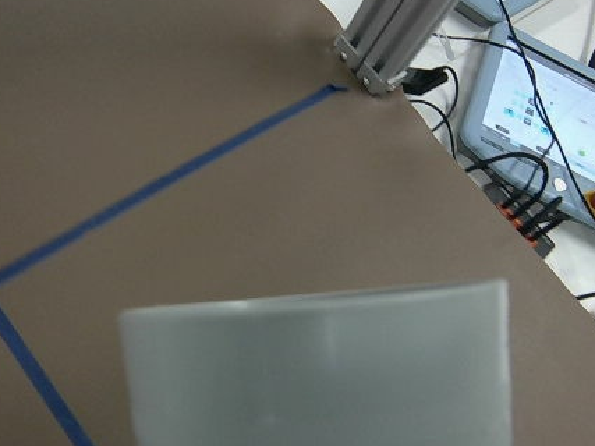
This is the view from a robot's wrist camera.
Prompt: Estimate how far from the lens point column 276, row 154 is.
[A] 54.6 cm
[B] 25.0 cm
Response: [A]

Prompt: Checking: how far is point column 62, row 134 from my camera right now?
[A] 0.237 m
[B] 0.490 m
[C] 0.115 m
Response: [B]

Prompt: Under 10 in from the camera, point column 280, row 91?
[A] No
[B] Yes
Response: [A]

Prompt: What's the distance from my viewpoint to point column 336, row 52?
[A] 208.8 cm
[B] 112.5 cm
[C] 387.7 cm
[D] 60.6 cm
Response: [D]

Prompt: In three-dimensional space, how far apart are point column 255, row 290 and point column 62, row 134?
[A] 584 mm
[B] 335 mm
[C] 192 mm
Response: [C]

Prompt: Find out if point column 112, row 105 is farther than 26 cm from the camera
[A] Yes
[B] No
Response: [A]

